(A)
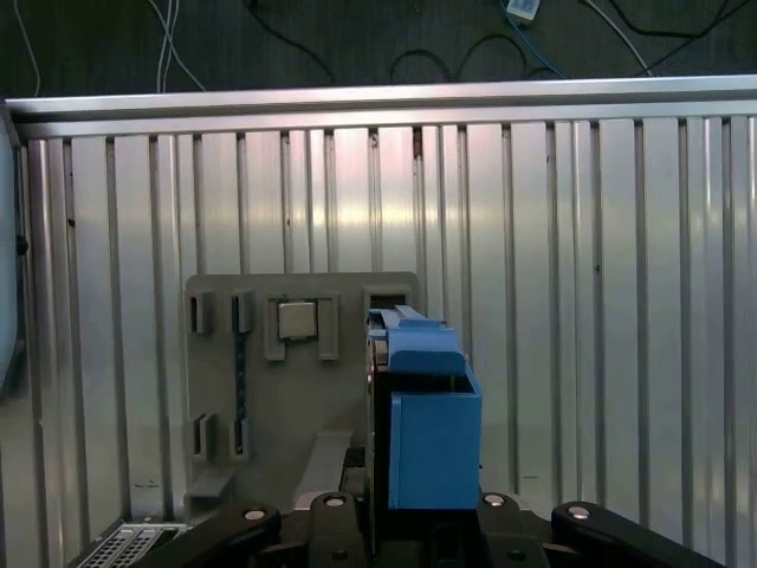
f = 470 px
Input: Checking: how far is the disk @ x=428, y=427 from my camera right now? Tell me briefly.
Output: Its depth is about 104 mm.
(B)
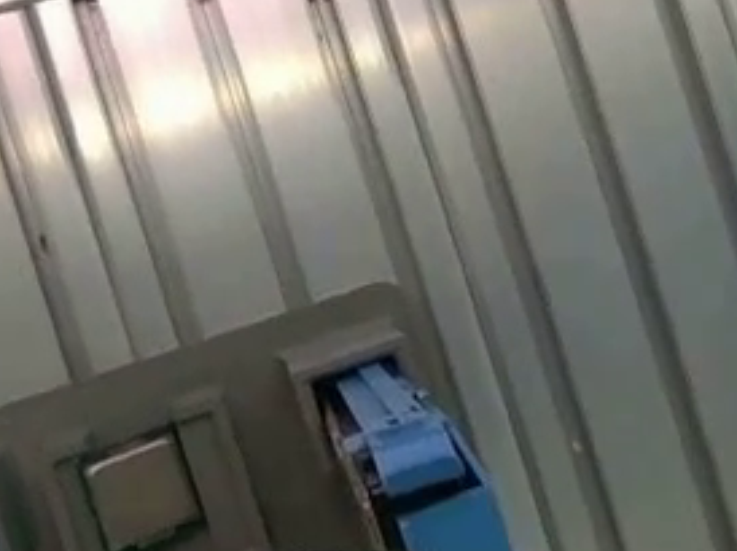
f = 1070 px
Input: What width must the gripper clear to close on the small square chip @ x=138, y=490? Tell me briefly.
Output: I'd estimate 32 mm.
